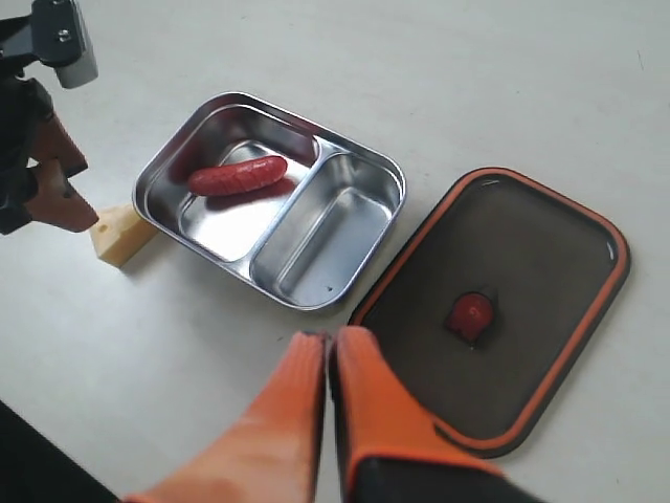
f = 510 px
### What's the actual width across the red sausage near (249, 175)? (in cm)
roughly 2.7 centimetres

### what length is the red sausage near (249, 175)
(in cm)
roughly 9.7 centimetres

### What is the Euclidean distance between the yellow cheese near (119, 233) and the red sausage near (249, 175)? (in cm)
roughly 12.8 centimetres

